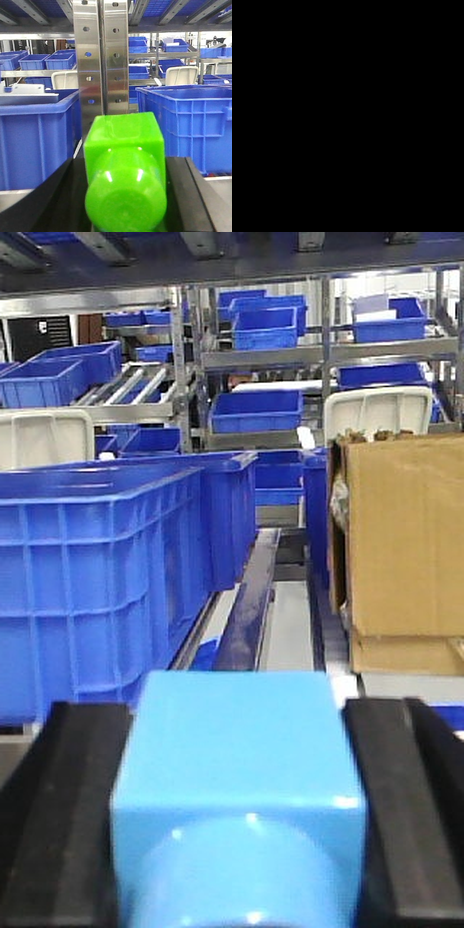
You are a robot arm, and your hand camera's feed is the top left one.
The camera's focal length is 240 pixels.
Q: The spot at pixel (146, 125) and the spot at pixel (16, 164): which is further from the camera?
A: The spot at pixel (16, 164) is deeper.
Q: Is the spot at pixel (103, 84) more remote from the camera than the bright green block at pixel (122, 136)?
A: Yes
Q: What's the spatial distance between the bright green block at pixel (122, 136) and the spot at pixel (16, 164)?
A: 37.5 cm or so.
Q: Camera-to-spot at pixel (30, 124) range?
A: It's about 41.9 cm away.
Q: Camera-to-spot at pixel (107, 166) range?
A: Somewhere near 8.1 cm.
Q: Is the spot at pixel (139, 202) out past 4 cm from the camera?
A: Yes
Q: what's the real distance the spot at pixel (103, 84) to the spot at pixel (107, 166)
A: roughly 45.8 cm
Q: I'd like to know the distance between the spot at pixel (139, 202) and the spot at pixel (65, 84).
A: It comes to 248.3 cm.
